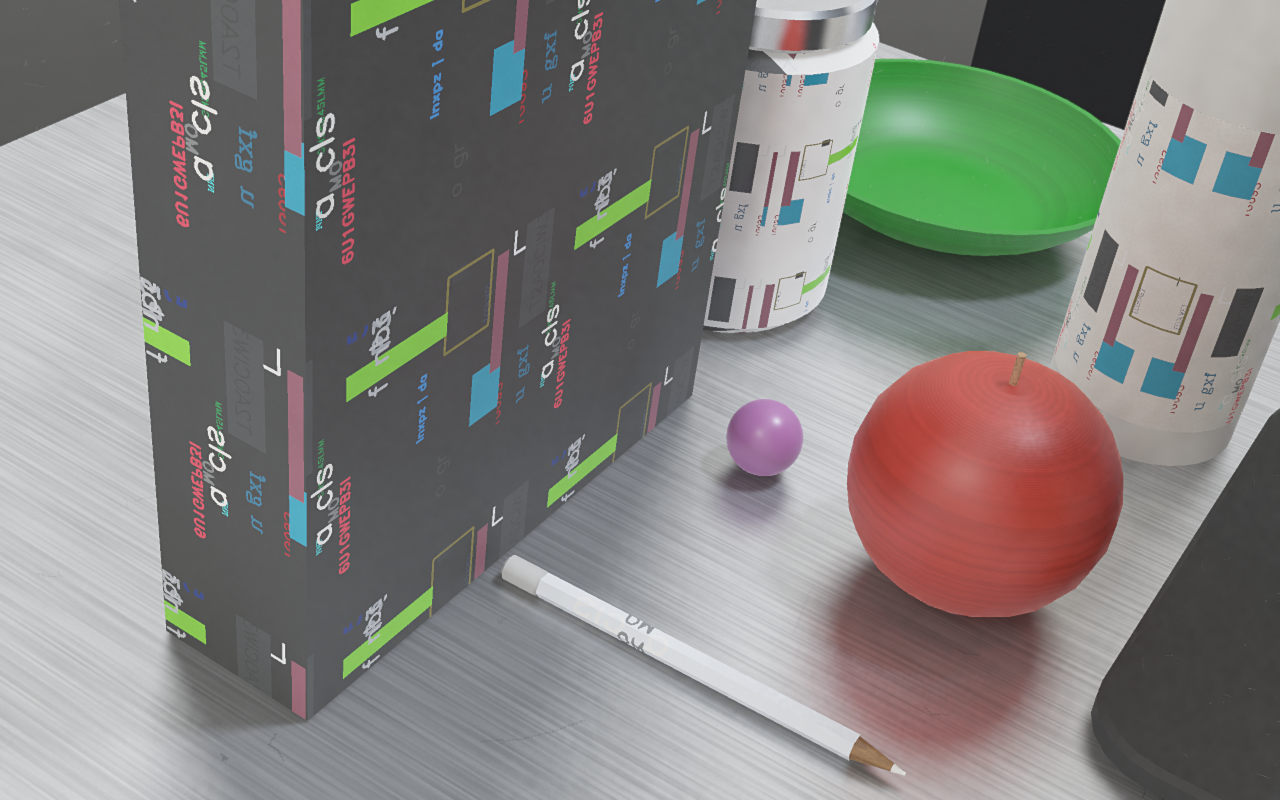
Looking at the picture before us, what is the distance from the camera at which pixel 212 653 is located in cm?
46.5

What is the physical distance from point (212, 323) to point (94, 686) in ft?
0.401

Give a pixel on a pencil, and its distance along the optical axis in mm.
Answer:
[695, 664], 479 mm

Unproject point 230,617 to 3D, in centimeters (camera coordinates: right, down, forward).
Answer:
(-11.0, 5.8, 45.2)

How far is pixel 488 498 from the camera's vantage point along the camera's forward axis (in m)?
0.490

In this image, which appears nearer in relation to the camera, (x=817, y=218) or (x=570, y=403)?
(x=570, y=403)

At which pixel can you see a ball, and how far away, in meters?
[764,437], 0.545 meters

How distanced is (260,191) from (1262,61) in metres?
0.307

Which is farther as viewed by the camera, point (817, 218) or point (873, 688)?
point (817, 218)

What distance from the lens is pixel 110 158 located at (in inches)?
26.70

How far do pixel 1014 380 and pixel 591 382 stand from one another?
127 mm

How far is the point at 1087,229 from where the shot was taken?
26.12 inches

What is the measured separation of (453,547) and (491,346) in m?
0.066

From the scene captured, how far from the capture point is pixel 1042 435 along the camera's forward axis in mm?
475

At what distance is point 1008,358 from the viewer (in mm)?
502

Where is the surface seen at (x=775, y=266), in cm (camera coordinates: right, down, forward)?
(4.9, -4.8, 60.6)

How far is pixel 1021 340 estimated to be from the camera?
64.6 cm

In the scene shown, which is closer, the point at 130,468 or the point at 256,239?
the point at 256,239

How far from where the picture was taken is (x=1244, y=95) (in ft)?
1.676
